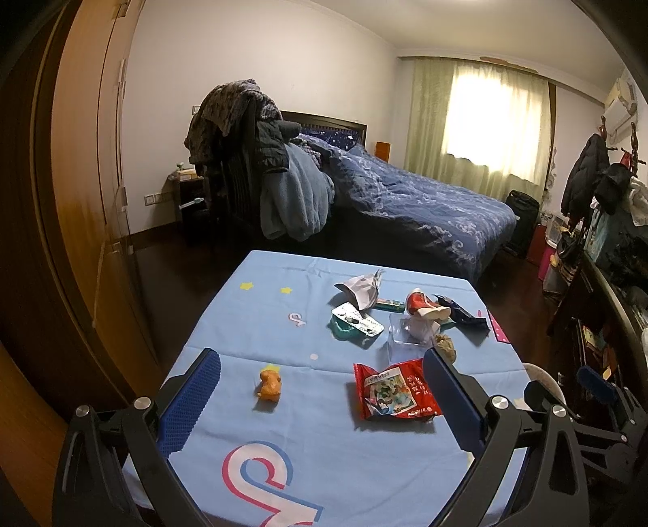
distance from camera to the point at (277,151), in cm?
Its depth is about 75.9 centimeters.

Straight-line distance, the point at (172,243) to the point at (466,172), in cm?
roughly 350.8 centimeters

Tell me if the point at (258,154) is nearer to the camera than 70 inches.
yes

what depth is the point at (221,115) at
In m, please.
Close to 0.685 meters.

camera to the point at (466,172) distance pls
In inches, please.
105.8 inches.

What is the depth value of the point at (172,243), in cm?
The camera is 177.6 centimeters from the point at (172,243).

